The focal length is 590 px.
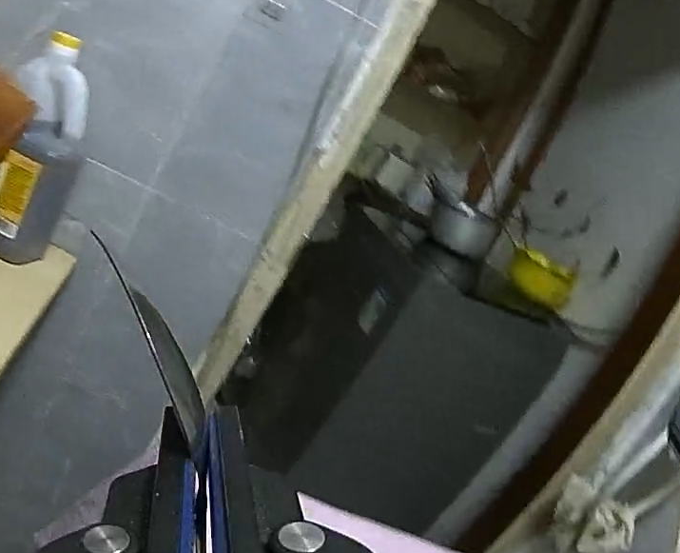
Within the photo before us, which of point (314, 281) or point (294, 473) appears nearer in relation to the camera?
point (294, 473)

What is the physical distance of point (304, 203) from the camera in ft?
2.350

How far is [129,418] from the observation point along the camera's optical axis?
0.771 m

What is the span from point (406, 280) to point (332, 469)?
18.64 inches

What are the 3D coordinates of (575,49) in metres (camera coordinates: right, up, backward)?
(0.880, 0.781, -1.865)

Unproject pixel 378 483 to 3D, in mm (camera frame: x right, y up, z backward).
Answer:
(108, -496, -1370)

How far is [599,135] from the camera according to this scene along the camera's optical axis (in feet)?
5.348

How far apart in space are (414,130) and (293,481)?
51.27 inches

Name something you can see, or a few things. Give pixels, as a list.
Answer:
- thin metal utensil [167, 348]

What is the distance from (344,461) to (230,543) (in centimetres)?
130.3

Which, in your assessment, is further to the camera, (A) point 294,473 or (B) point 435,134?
(B) point 435,134

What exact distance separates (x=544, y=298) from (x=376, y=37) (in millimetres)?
936

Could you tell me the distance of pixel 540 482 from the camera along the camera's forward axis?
1.057 m

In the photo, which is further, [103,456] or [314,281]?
[314,281]

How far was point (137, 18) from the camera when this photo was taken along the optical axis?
590 millimetres

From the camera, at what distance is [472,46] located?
1987mm

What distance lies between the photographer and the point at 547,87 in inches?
75.82

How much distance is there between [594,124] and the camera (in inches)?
65.52
